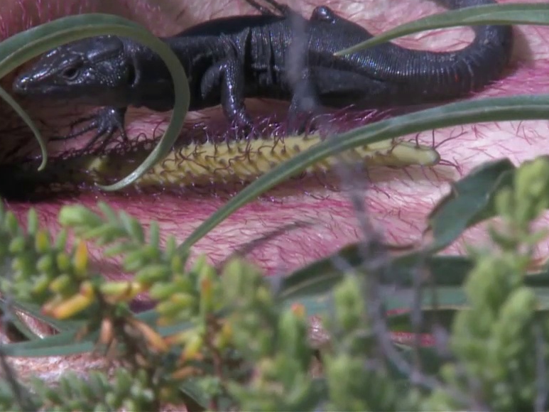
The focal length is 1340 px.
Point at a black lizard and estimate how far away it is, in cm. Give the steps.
Location: (265, 55)
Edge pixels: (14, 88), (512, 33)
Size in the image = √((512 - 14)² + (88 - 33)²) = 501 px
Physical size ≈ 10.1 cm
Depth = focal length · physical size / size in the image = 1340 · 10.1 / 501 = 27.0 cm
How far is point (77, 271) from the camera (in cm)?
15.0
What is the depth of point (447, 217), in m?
0.16
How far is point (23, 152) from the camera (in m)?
0.25
